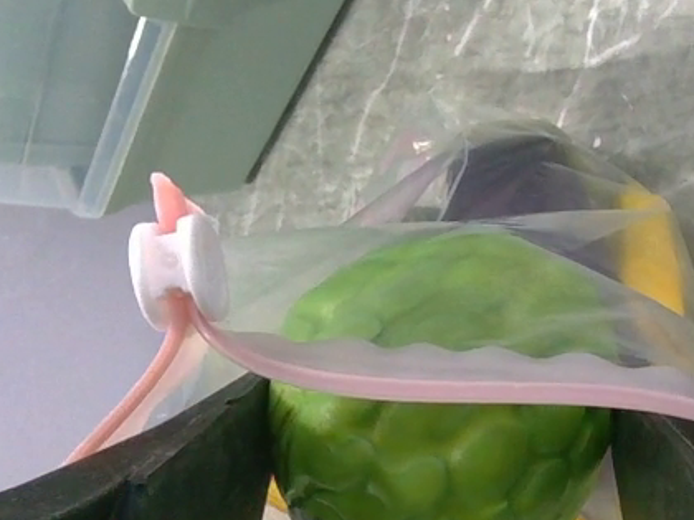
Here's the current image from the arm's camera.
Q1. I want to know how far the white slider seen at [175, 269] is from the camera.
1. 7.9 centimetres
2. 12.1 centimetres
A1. 2

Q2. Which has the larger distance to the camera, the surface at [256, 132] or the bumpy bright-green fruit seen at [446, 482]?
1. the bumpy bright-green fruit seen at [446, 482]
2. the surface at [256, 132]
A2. 2

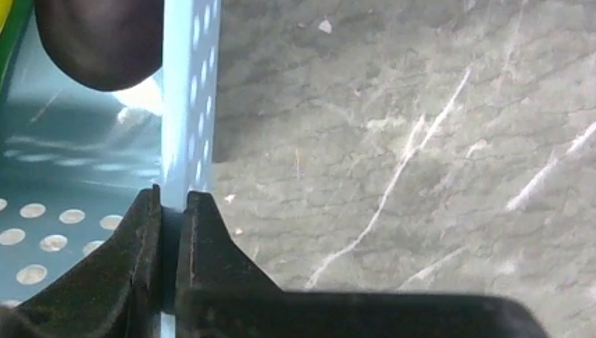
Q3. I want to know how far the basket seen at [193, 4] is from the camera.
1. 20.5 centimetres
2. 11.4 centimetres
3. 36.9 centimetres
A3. 2

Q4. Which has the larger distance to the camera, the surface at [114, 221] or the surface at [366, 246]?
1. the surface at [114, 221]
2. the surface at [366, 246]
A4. 2

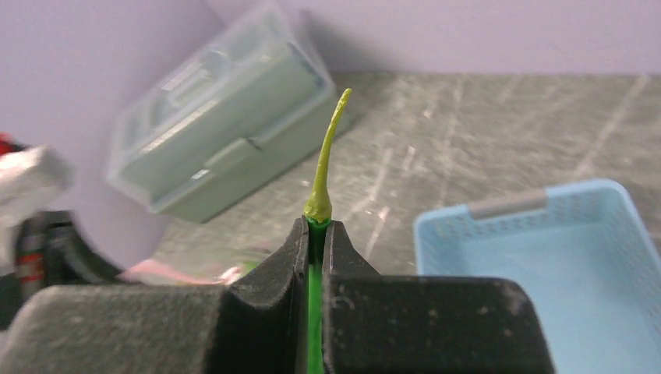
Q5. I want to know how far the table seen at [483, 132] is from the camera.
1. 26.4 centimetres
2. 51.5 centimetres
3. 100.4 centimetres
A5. 2

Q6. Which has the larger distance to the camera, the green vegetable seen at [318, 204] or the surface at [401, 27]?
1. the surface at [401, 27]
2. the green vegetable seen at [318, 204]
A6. 1

